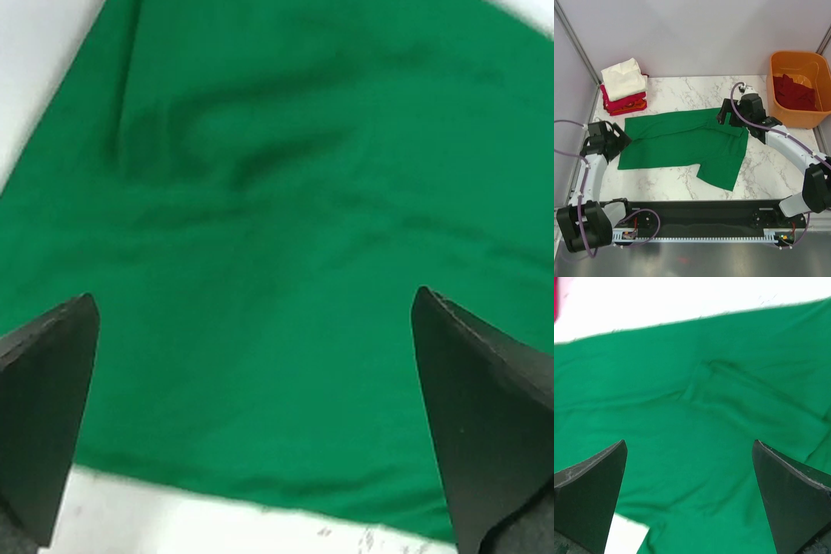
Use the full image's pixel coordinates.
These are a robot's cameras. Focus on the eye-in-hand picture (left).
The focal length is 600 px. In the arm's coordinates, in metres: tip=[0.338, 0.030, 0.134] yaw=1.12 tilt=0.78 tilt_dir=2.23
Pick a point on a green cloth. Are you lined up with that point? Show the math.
Green cloth: at (342, 168)
Going straight down, the gripper lands at: (136, 224)
Gap right in the picture ~ 0.101 m
Gap up in the picture ~ 0.021 m
Picture right, in the arm's axes = (cos(yaw), sin(yaw)) = (cos(1.12), sin(1.12)) = (0.436, 0.900)
Picture up, in the arm's axes = (-sin(yaw), cos(yaw)) = (-0.900, 0.436)
Move = gap right * picture right + gap up * picture up = 0.101 * (0.436, 0.900) + 0.021 * (-0.900, 0.436) = (0.025, 0.100) m
Goal = tip + move = (0.338, 0.030) + (0.025, 0.100) = (0.363, 0.130) m
Length of the move = sqrt(0.025**2 + 0.100**2) = 0.103 m
Lined up (within 0.02 m)? 0.103 >= 0.02, so no
